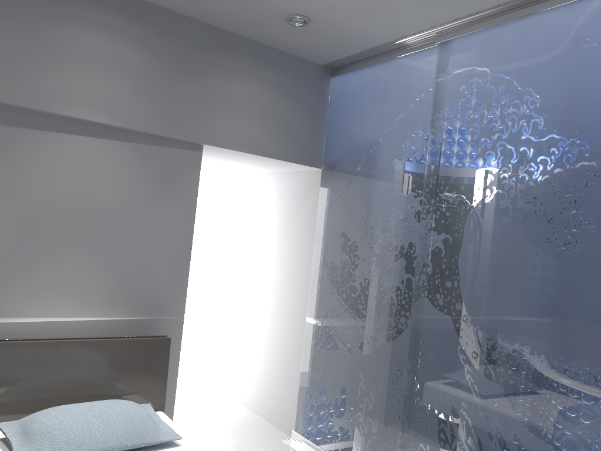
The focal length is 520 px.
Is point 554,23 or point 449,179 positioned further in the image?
point 449,179

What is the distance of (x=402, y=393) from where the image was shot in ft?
9.70

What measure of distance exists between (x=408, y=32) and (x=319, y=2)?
1.96 feet

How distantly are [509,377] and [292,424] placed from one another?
1915 millimetres

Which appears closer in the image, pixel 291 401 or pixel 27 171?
pixel 27 171

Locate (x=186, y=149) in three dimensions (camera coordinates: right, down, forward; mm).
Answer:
(-709, -475, 3251)

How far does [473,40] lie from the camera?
2.79 metres

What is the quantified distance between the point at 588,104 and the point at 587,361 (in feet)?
3.60

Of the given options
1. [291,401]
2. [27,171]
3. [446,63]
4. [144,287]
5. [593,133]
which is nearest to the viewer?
[593,133]

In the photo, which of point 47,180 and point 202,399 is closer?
point 47,180

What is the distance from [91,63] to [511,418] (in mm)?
2808

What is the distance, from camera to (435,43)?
301 centimetres

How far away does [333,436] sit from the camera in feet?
11.3

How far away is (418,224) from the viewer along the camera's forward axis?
9.91 feet

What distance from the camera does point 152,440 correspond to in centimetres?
241

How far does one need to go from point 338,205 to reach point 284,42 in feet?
3.76

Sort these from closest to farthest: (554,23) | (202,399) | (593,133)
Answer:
(593,133) → (554,23) → (202,399)

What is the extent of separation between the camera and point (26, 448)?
85.2 inches

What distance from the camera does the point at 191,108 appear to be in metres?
3.22

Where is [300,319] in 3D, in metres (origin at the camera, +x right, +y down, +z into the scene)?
(0.00, 0.70, 3.91)

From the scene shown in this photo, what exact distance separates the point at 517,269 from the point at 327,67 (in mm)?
2113

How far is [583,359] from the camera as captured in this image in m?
2.17

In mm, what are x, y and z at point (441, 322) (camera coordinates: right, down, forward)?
(753, 520, 2788)
